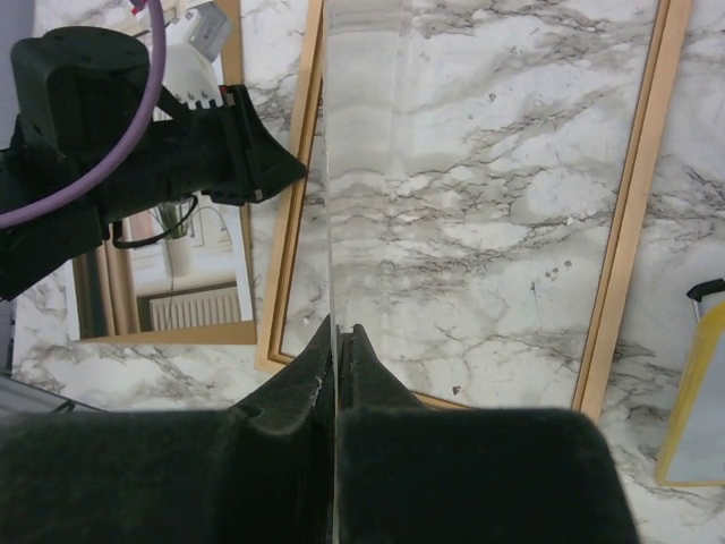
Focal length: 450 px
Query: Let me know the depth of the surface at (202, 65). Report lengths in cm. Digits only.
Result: 33.8
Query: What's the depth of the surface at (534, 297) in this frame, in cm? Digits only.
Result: 40.0
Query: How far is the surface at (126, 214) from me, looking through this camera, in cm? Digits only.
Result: 32.3
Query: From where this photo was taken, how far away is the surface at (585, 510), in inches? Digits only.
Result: 1.1
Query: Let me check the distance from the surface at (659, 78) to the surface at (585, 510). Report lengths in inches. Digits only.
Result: 17.3
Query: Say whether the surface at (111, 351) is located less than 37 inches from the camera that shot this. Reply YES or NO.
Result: YES
